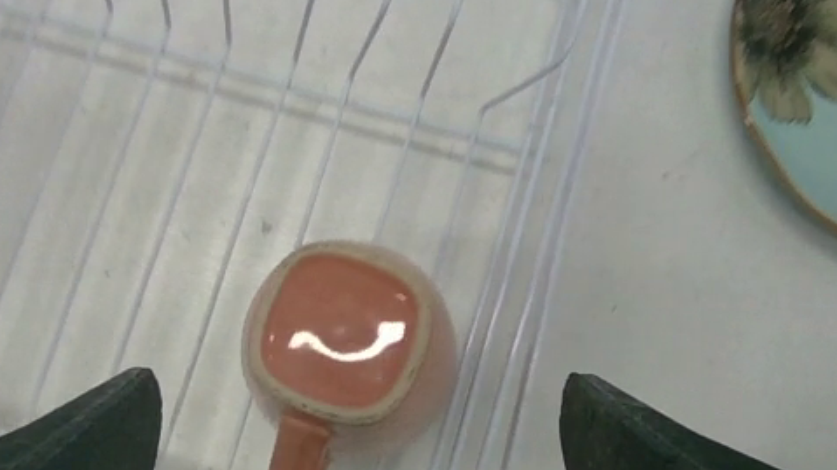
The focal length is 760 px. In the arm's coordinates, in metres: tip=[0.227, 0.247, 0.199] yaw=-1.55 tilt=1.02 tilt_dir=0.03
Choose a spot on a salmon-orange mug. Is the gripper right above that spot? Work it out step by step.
Salmon-orange mug: at (350, 341)
Where the gripper would land: (366, 392)
Offset right in the picture ≈ -0.005 m
Offset up in the picture ≈ 0.014 m
Picture right, in the arm's axes = (cos(yaw), sin(yaw)) = (cos(-1.55), sin(-1.55)) = (0.021, -1.000)
Picture up, in the arm's axes = (-sin(yaw), cos(yaw)) = (1.000, 0.021)
Move = offset right · picture right + offset up · picture up = -0.005 · (0.021, -1.000) + 0.014 · (1.000, 0.021) = (0.014, 0.005) m
Target = tip + move = (0.227, 0.247) + (0.014, 0.005) = (0.241, 0.252) m
Length of the move = √(0.014² + 0.005²) = 0.015 m
Lined up (within 0.02 m)? 0.015 < 0.02, so yes
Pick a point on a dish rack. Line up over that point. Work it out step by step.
Dish rack: at (124, 82)
Where the gripper would land: (366, 392)
Offset right in the picture ≈ -0.124 m
Offset up in the picture ≈ 0.155 m
Picture right, in the arm's axes = (cos(yaw), sin(yaw)) = (cos(-1.55), sin(-1.55)) = (0.021, -1.000)
Picture up, in the arm's axes = (-sin(yaw), cos(yaw)) = (1.000, 0.021)
Move = offset right · picture right + offset up · picture up = -0.124 · (0.021, -1.000) + 0.155 · (1.000, 0.021) = (0.152, 0.127) m
Target = tip + move = (0.227, 0.247) + (0.152, 0.127) = (0.379, 0.374) m
Length of the move = √(0.152² + 0.127²) = 0.198 m
Lined up before moving (within 0.02 m)? 0.198 ≥ 0.02, so no
